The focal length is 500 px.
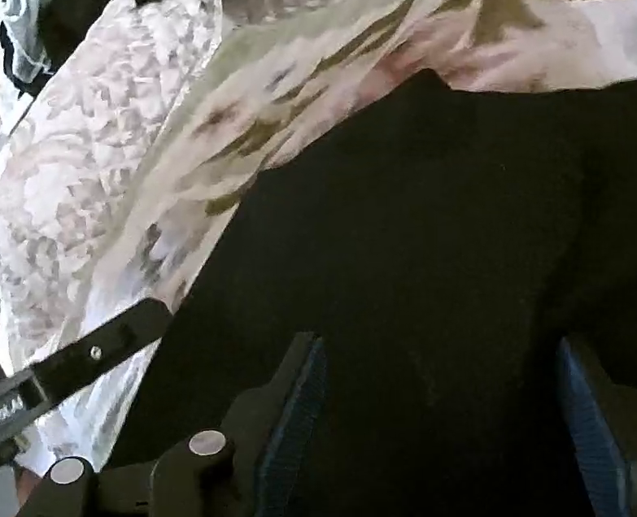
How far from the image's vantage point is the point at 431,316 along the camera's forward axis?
0.492 feet

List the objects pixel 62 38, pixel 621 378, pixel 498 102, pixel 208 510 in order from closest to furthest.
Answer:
pixel 208 510 < pixel 621 378 < pixel 498 102 < pixel 62 38

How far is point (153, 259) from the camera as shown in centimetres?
38.0

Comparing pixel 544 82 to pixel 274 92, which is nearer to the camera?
pixel 544 82

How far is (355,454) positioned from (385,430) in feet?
0.042

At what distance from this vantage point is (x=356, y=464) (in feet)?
0.467

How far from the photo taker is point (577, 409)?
9.3 centimetres

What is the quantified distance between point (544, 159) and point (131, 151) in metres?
0.490

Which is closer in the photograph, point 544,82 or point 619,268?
point 619,268

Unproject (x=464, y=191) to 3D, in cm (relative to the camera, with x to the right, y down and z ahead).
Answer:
(5.0, -2.3, 16.6)

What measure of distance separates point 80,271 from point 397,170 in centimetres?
41.8

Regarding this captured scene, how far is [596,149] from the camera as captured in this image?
0.442ft

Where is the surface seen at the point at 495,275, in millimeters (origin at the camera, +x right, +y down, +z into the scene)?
(51, 5, 140)

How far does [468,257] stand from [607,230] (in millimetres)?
45

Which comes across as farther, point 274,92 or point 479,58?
point 274,92

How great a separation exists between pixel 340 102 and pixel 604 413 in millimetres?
283

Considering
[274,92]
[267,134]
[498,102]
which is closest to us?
[498,102]

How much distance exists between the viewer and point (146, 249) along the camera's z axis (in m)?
0.407

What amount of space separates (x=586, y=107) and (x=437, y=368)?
0.329ft

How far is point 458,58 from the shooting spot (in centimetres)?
24.6

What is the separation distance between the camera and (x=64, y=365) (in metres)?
0.180

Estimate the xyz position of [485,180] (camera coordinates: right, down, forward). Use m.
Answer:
(0.056, -0.026, 0.161)

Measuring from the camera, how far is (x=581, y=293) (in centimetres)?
11.7
